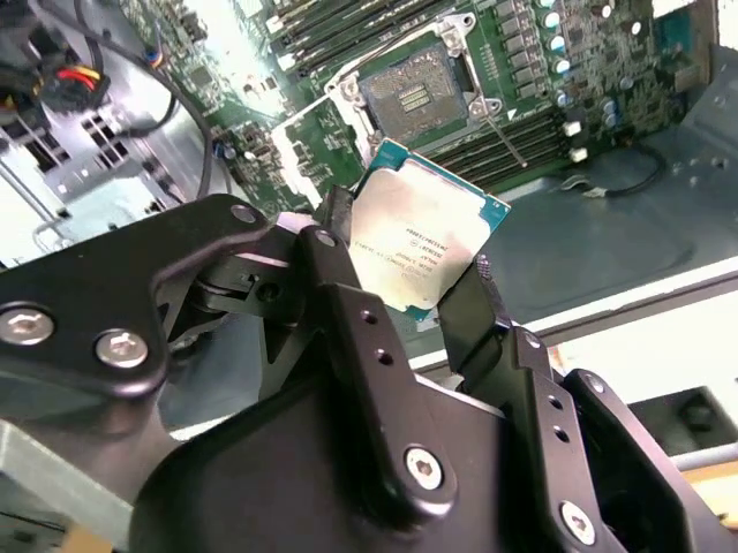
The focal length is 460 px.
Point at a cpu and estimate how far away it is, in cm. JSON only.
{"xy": [427, 236], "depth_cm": 14.7}
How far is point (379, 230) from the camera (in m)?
0.15
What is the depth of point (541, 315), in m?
0.23
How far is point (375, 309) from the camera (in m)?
0.09
